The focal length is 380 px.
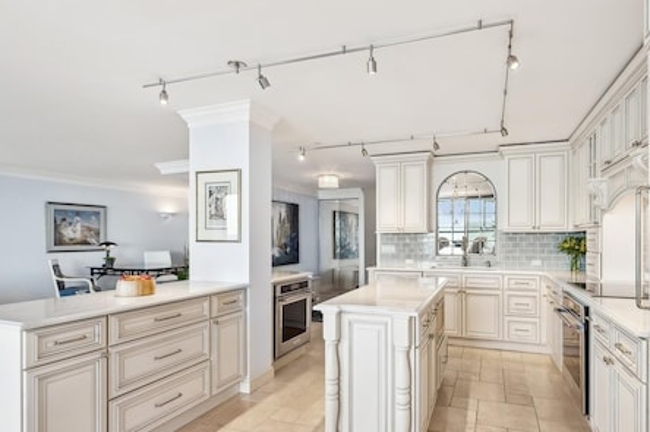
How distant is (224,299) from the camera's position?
3.21m

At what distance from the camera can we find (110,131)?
176 inches

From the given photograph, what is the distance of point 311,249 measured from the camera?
927cm

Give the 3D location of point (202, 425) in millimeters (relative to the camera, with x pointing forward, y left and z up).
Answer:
(2811, 898, -1575)

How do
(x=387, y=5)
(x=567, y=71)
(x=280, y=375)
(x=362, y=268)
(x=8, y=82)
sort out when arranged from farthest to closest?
(x=362, y=268), (x=280, y=375), (x=8, y=82), (x=567, y=71), (x=387, y=5)

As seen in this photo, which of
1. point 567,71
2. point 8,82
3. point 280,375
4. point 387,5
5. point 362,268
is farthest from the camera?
point 362,268

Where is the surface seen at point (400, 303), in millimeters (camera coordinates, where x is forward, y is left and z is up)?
(2206, -465, -536)

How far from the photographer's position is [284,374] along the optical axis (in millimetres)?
3822

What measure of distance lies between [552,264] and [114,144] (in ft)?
19.3

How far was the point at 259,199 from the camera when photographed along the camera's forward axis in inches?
143

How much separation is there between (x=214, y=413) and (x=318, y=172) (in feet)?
14.9

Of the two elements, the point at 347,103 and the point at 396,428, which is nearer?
the point at 396,428

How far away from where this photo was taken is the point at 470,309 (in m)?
4.50

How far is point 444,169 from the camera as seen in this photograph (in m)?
5.43

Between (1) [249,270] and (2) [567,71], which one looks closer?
(2) [567,71]

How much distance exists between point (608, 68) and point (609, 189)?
3.27ft

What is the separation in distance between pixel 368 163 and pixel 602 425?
4.59 m

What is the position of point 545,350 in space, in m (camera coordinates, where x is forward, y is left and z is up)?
(4.15, -2.63, -1.61)

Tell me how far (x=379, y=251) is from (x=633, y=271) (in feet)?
10.7

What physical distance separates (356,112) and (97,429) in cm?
306

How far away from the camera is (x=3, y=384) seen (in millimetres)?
1948

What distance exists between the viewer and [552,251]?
15.6 feet

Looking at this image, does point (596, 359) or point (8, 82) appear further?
point (8, 82)
